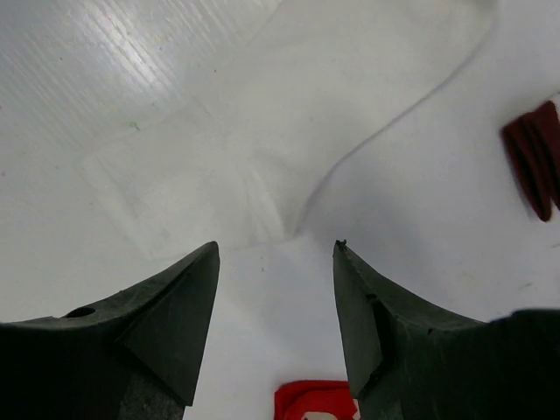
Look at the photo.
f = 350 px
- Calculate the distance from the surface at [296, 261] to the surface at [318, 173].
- 0.067 metres
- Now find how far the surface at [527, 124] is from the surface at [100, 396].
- 0.233 metres
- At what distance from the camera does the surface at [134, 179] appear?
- 0.220 metres
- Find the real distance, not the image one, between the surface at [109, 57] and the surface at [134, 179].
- 0.072 metres
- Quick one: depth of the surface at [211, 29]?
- 0.185 metres
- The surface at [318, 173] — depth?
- 0.219 metres
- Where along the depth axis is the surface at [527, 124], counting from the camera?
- 0.196 metres
